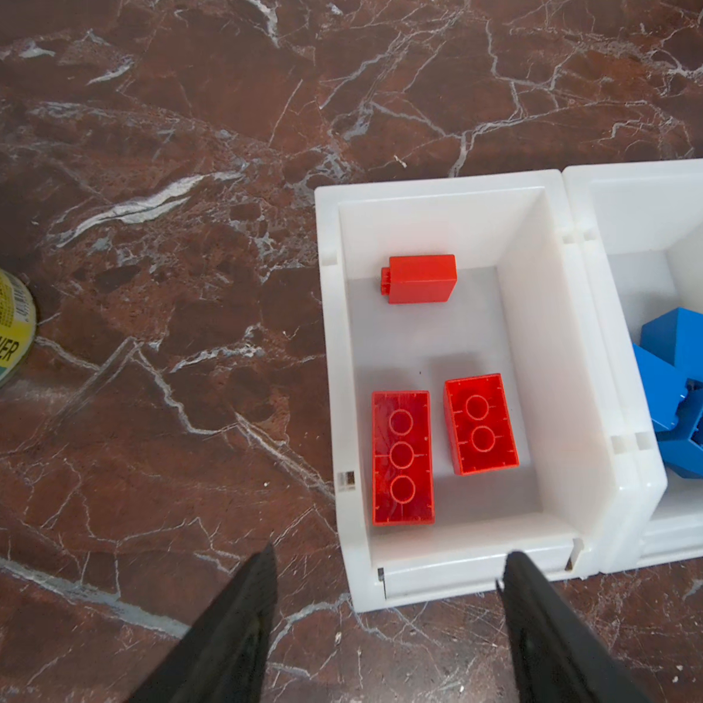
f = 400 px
<question>Are you pointing at the red lego at x=479, y=426 closely enough that the miss is under 0.04 m? (yes/no)</question>
<answer>No.</answer>
<question>Report the distance the red lego at x=479, y=426 lies ahead of the fingertips along the gripper's heading. Give it in metres. Tell me briefly.</question>
<answer>0.113 m along the approach axis.</answer>
